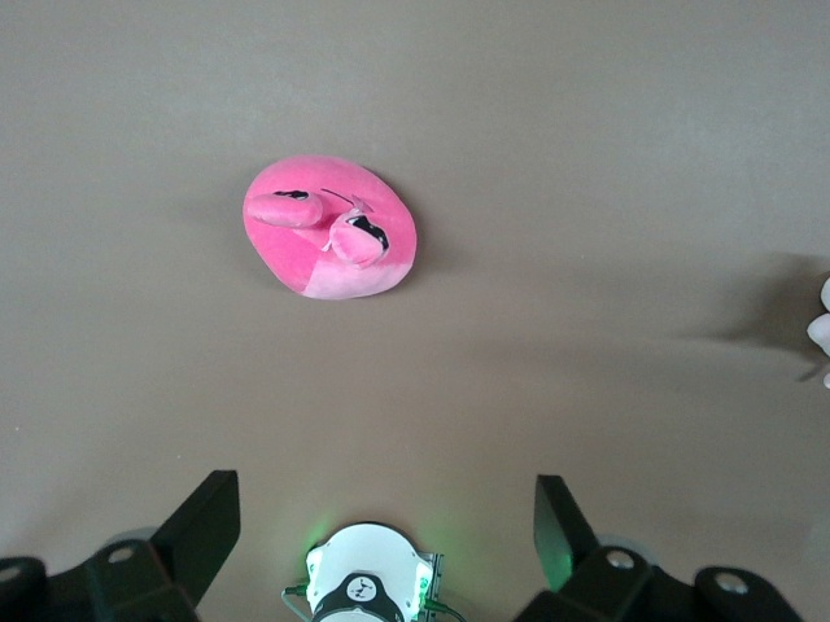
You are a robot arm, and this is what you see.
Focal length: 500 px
Hey, how wide's the pink toy at 327,226?
A) 12.1cm
B) 34.9cm
C) 17.3cm
D) 24.6cm

C) 17.3cm

Checking: how far is the pink toy at 327,226 from my camera right now?
A) 26.8cm
B) 45.2cm
C) 76.3cm
D) 128.8cm

B) 45.2cm

